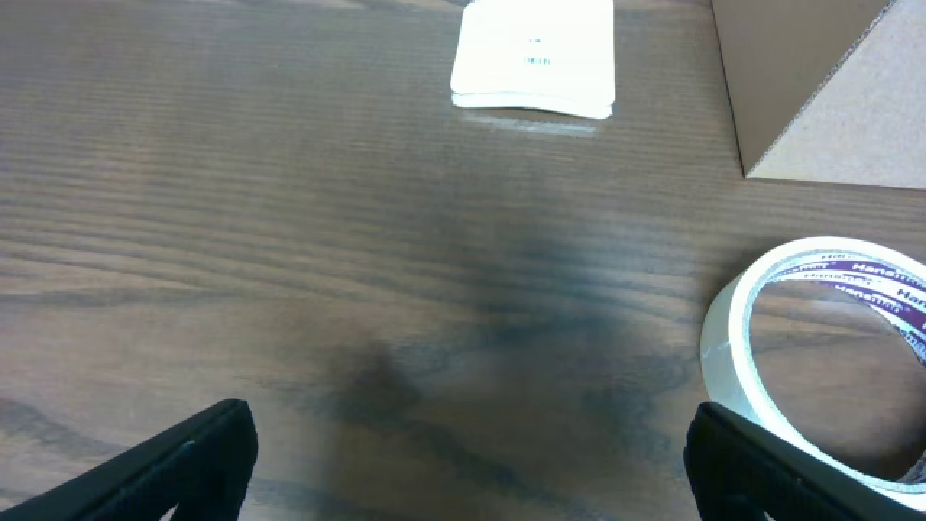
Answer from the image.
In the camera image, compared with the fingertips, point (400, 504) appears lower.
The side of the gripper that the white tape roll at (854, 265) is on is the right.
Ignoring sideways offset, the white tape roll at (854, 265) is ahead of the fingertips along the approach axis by 0.085 m.
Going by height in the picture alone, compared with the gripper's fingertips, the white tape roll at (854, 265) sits higher.
